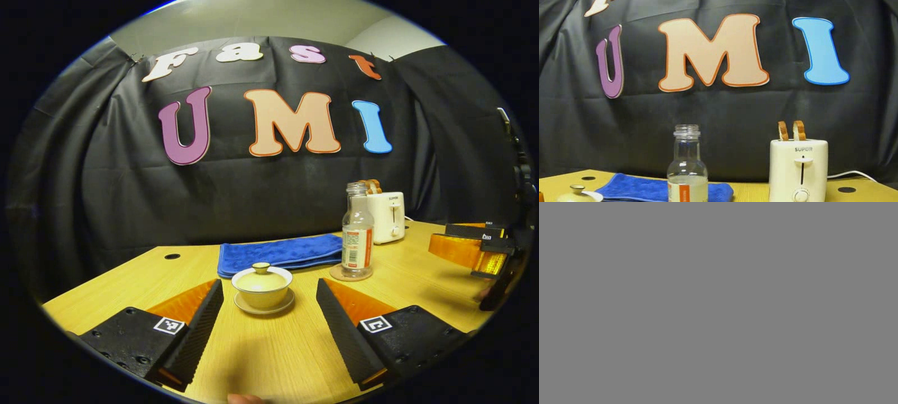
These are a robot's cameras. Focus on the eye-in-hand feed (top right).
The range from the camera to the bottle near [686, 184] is 9.6 inches.
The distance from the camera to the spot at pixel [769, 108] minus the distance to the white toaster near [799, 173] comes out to 9.8 inches.
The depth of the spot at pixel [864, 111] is 19.9 inches.
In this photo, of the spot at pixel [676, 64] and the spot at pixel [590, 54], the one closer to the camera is the spot at pixel [676, 64].
